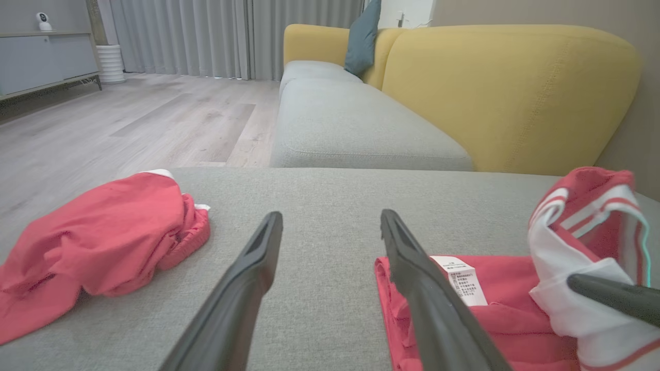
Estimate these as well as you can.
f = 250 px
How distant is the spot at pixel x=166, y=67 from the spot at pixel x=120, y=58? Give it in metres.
A string stretched from the spot at pixel x=120, y=58 to the spot at pixel x=166, y=67 would measure 0.71 m.
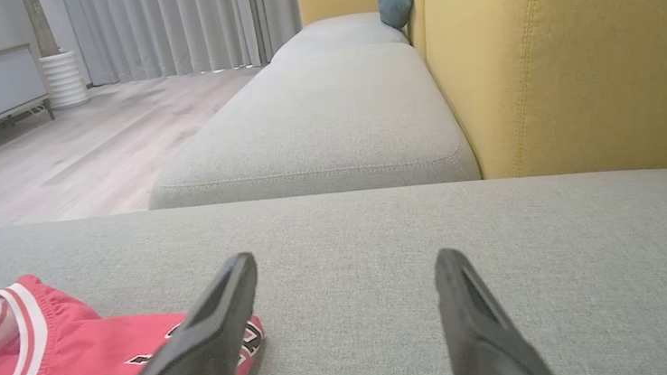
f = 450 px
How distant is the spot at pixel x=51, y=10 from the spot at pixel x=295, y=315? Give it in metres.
A string stretched from the spot at pixel x=295, y=315 to the spot at pixel x=51, y=10 would measure 4.28 m.
